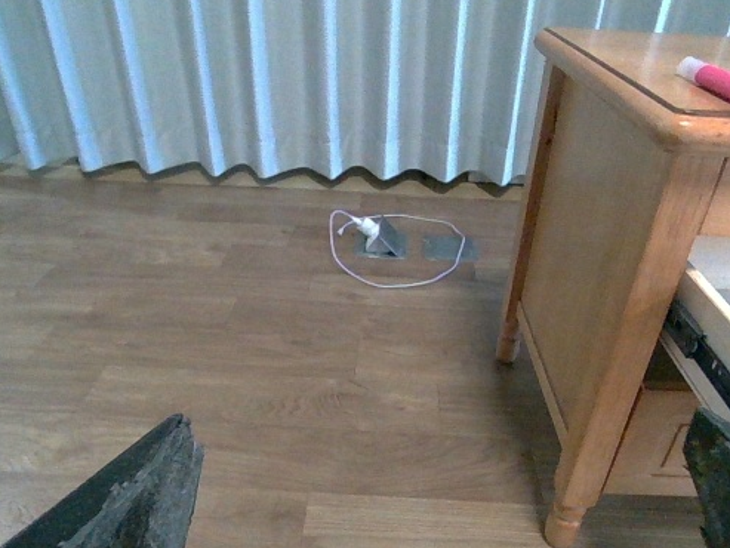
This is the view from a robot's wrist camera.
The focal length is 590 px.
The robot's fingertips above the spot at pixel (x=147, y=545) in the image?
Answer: Yes.
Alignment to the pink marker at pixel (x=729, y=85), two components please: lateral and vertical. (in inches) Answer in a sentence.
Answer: Adjust 9.3in right and 0.2in up.
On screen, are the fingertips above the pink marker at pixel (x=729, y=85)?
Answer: No.
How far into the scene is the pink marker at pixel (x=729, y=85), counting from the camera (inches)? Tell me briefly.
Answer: Close to 16.1in.
